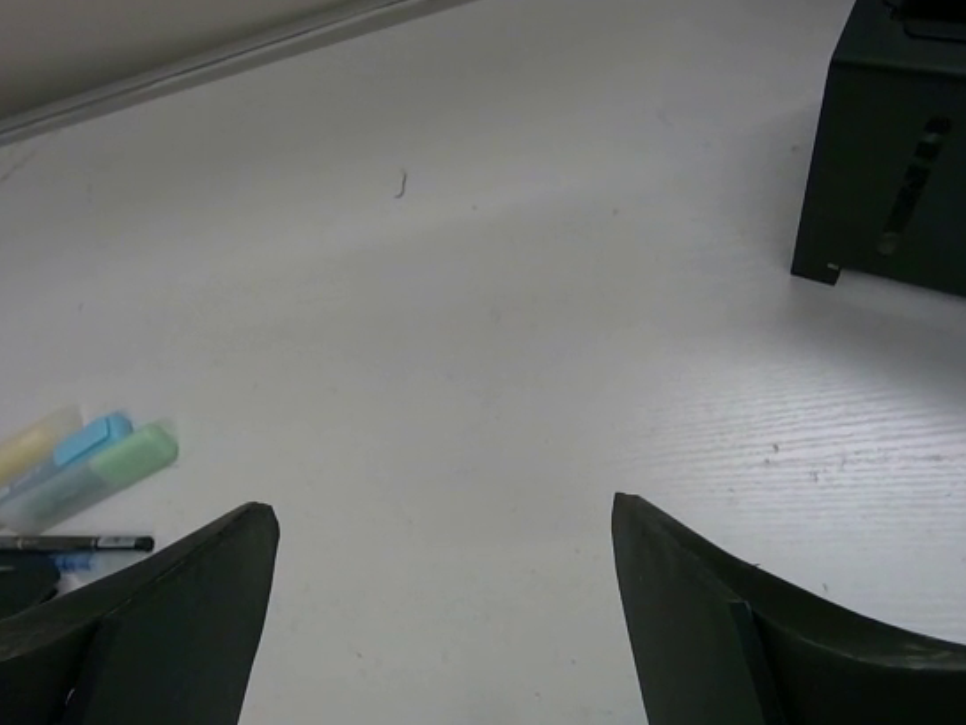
Would the green-capped highlighter at 80,486 survive a crop that discards everything to the right of the gripper?
yes
Would a gripper entering from the right border of the photo reach the blue-capped highlighter at 107,429 sooner than one entering from the left border?
no
Between the blue-capped highlighter at 107,429 and the image centre, which has the smaller pixel x-coordinate, the centre or the object?
the object
